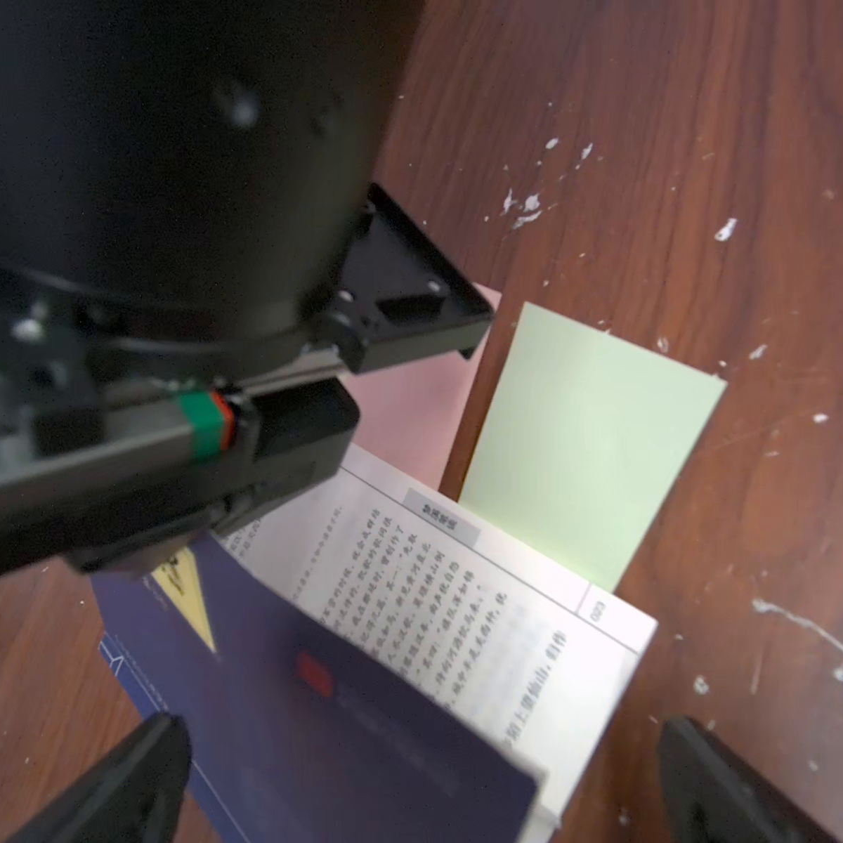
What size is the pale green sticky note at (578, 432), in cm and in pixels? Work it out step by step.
Real span ≈ 6.6 cm
Endpoints: (521, 539), (627, 342)
Apparent span = √((627 - 521)² + (539 - 342)²) = 224 px
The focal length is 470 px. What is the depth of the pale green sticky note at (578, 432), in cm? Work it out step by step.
Depth = focal length · real span / apparent span = 470 · 6.6 / 224 = 13.8 cm
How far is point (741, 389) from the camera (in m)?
0.129
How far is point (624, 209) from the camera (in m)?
0.156
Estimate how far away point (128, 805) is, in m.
0.075
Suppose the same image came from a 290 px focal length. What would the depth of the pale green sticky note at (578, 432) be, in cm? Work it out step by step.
Depth = focal length · real span / apparent span = 290 · 6.6 / 224 = 8.5 cm
